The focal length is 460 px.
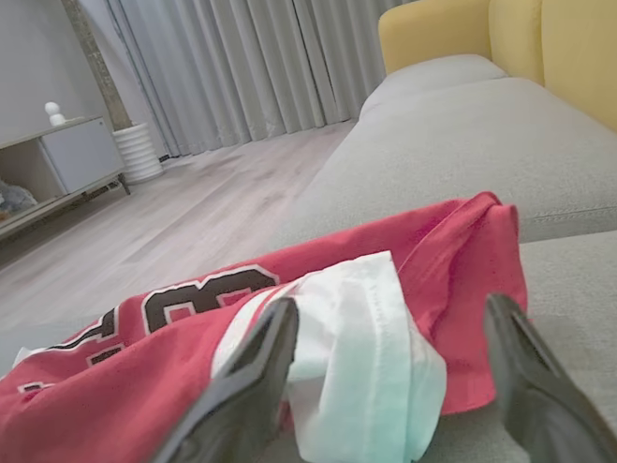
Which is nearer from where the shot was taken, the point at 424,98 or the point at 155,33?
the point at 424,98

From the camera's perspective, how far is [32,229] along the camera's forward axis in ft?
9.468

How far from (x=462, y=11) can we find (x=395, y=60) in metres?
0.433

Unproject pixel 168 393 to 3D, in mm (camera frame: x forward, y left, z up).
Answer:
(200, 58, -68)

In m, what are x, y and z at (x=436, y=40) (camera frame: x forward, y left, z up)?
(2.530, -0.700, 1.038)

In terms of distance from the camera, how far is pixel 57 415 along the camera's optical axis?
0.691 ft

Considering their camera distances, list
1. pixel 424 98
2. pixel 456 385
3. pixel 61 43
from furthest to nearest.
pixel 61 43 > pixel 424 98 > pixel 456 385

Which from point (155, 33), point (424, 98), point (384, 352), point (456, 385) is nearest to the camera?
point (384, 352)

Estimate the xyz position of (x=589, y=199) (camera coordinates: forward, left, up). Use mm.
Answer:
(503, -329, 40)

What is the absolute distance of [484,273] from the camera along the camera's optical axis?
0.232 metres

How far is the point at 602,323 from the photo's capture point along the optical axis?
24.0 centimetres

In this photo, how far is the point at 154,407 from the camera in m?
0.200

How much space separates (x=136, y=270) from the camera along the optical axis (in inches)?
68.87

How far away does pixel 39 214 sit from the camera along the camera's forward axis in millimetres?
2533

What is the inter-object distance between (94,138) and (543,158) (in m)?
2.782

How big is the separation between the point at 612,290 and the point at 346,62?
11.371ft

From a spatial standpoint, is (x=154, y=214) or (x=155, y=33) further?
(x=155, y=33)

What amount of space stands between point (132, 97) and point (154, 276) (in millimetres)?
2528

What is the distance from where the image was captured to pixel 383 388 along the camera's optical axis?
0.573ft

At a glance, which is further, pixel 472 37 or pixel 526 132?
pixel 472 37

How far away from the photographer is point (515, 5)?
63.10 inches

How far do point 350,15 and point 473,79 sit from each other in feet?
6.752

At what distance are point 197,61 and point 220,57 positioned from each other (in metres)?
0.184
